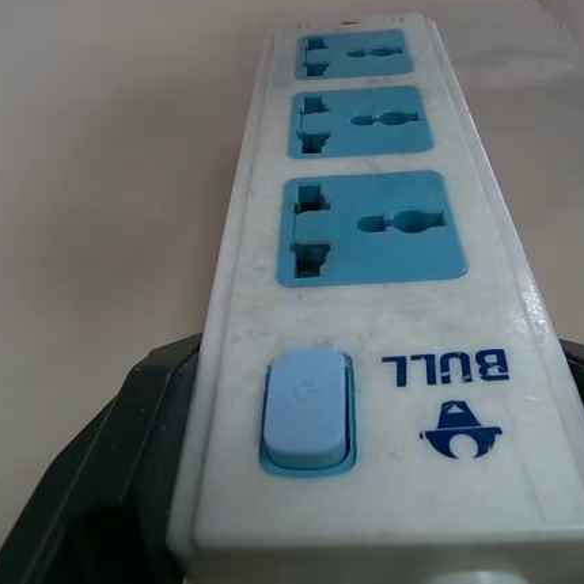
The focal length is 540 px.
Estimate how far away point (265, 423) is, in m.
0.068
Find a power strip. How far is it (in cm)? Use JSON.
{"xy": [391, 457], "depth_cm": 6.7}
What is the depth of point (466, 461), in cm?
6.6
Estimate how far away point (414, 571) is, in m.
0.066
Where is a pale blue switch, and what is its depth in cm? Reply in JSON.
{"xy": [307, 382], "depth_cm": 7.1}
